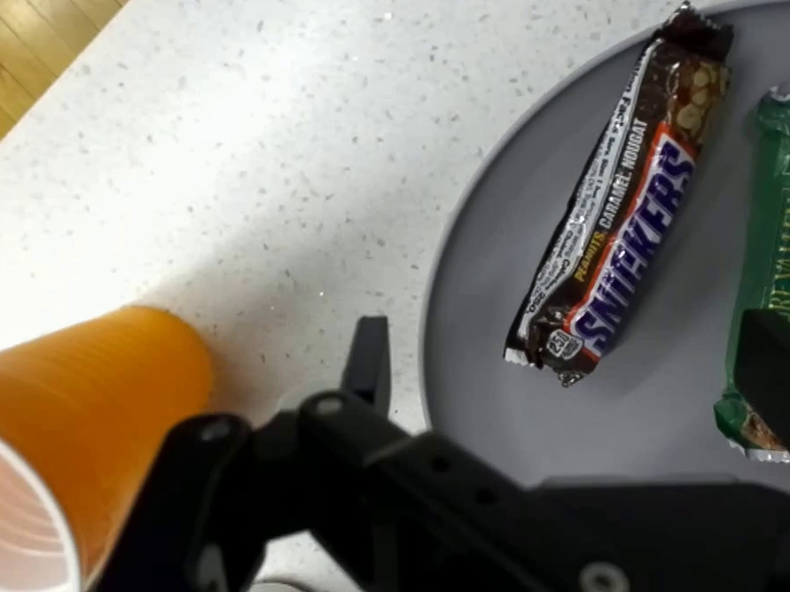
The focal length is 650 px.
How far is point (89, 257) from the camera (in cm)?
27.2
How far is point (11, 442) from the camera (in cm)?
16.0
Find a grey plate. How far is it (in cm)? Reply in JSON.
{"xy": [619, 426], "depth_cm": 26.8}
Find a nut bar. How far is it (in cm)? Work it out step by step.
Position in the image: (638, 169)
Edge pixels: (545, 365), (711, 22)
Span in pixels = sqrt((711 - 545)^2 + (365 - 22)^2) = 381 px
Physical span: about 12.8 cm
Depth = focal length * physical span / span in pixels = 650 * 12.8 / 381 = 21.8 cm
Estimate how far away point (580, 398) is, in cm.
26.7
